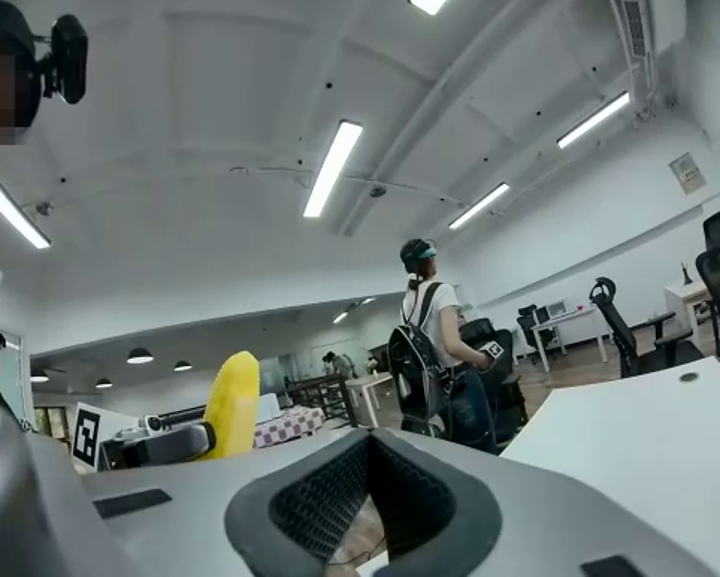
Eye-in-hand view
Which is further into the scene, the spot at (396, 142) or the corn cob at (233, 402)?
The spot at (396, 142).
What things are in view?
A person wearing a backpack, office chairs, white desks, ceiling lights, a yellow corn-like object and black-and-white square markers.
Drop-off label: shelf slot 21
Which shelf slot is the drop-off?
Slot 21
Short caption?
Person with a backpack in an office
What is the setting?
An indoor office with white walls
